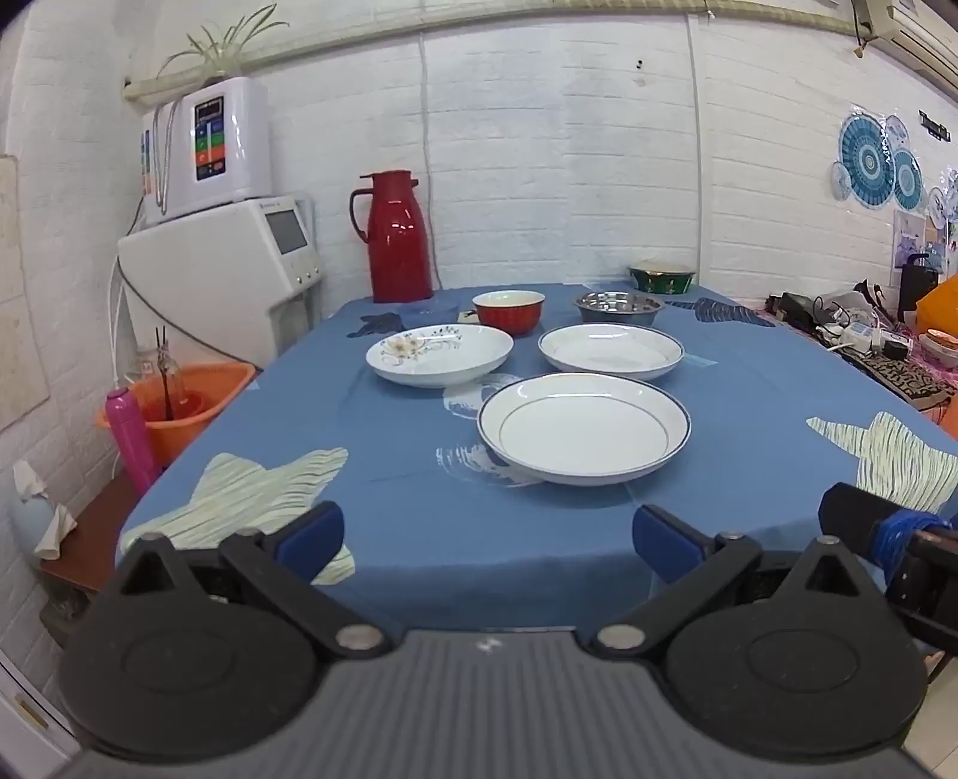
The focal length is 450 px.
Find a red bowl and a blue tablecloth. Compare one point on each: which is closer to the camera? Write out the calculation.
Red bowl: pixel (509, 310), depth: about 63.1 cm
Blue tablecloth: pixel (419, 509), depth: about 31.7 cm
Compare the depths: 31.7 < 63.1
Closer to the camera: blue tablecloth
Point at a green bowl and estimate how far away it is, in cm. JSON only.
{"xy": [661, 278], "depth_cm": 92.0}
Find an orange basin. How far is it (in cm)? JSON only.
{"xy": [179, 407], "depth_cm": 76.2}
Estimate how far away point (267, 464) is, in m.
0.38
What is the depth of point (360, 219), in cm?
95.9
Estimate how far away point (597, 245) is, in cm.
104.3
